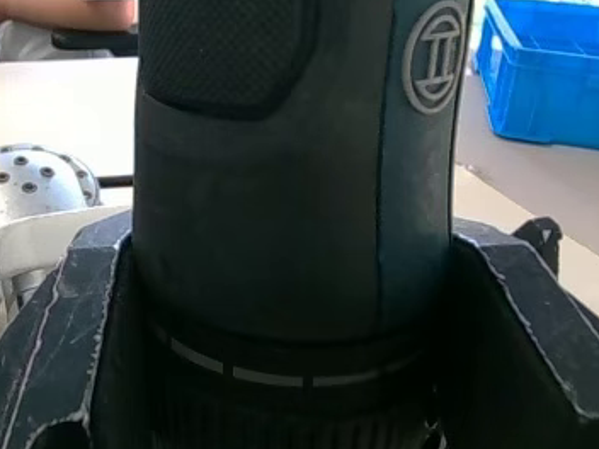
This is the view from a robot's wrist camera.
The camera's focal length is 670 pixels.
real distance the spot at pixel [128, 278] to the spot at pixel [526, 293] (centimetres) = 4
the spot at pixel [526, 293] camera depth (centimetres) = 7
the spot at pixel [453, 261] depth value (centimetres) = 8
dist the spot at pixel [206, 77] to the spot at pixel [196, 179] (centimetres) = 1
